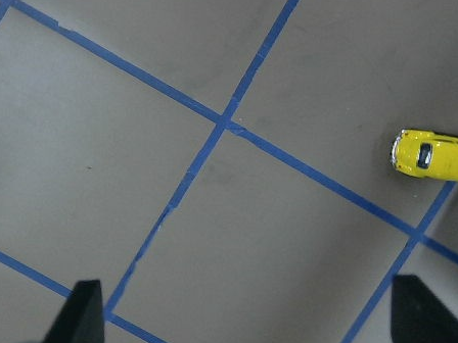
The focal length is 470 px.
### Work out how far the gripper fingertips are from the yellow beetle car.
A) 16.6 centimetres B) 3.6 centimetres C) 7.7 centimetres D) 35.9 centimetres
D)

